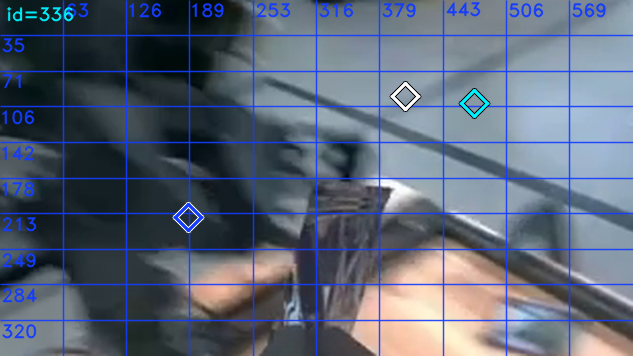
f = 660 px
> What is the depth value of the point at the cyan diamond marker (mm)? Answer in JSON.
{"answer_mm": 3118}
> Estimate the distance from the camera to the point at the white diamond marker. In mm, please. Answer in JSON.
{"answer_mm": 3410}
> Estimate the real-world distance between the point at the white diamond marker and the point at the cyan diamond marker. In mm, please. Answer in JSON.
{"answer_mm": 404}
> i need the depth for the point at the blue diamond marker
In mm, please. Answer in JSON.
{"answer_mm": 217}
